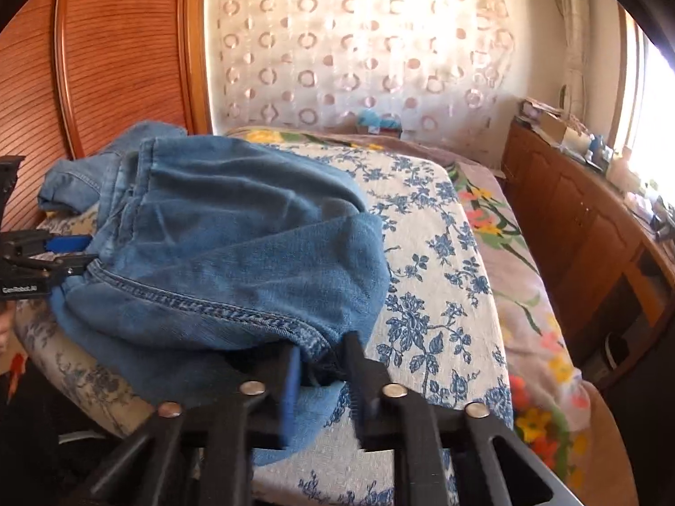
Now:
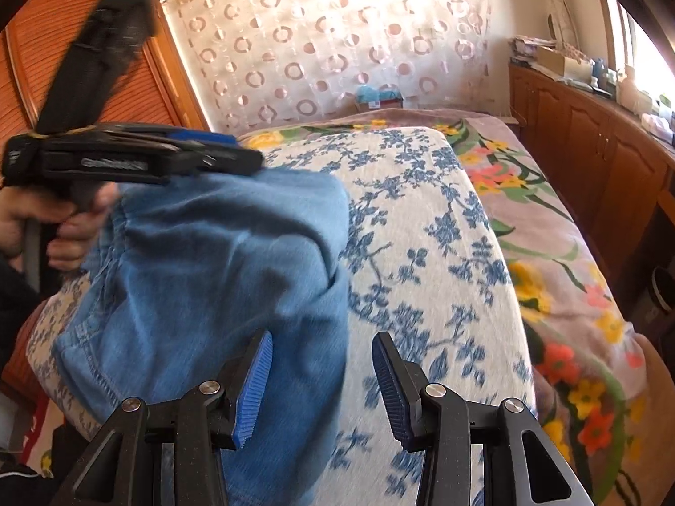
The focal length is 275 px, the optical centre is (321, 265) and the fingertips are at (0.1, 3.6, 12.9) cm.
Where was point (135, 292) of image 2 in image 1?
[160, 229]
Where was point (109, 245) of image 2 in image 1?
[126, 188]
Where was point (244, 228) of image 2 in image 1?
[290, 189]
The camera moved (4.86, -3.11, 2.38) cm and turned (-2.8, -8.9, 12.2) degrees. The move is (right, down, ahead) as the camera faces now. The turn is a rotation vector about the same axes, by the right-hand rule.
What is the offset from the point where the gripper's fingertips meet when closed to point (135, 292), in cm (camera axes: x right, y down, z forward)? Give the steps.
Match in image 1: (160, 229)
Lens distortion: too large to triangulate
Estimated depth ~ 18.0 cm
Right of the camera ~ -14.8 cm
Down from the camera ~ 2.1 cm
From the fingertips = (right, down, depth) - fingertips = (-14.8, 2.1, 18.0) - (0.1, 3.6, 12.9) = (-14.9, -1.5, 5.1) cm
Between the fingers? no
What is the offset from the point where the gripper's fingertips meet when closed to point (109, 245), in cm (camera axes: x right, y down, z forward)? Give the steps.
Match in image 1: (126, 188)
Lens distortion: too large to triangulate
Estimated depth ~ 23.2 cm
Right of the camera ~ -23.1 cm
Down from the camera ~ -2.2 cm
From the fingertips = (right, down, depth) - fingertips = (-23.1, -2.2, 23.2) - (0.1, 3.6, 12.9) = (-23.2, -5.8, 10.3) cm
Between the fingers? no
